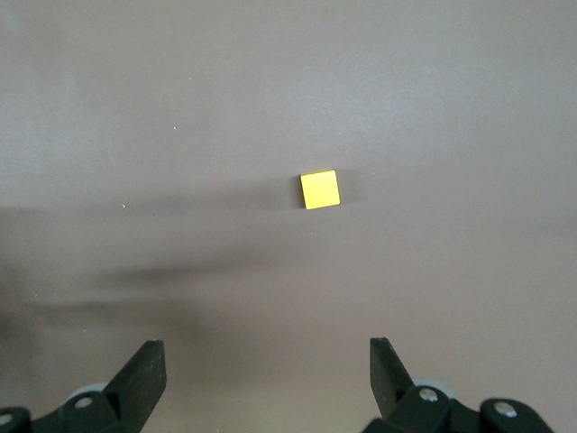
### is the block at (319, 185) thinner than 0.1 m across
Yes.

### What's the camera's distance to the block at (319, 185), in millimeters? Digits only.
515

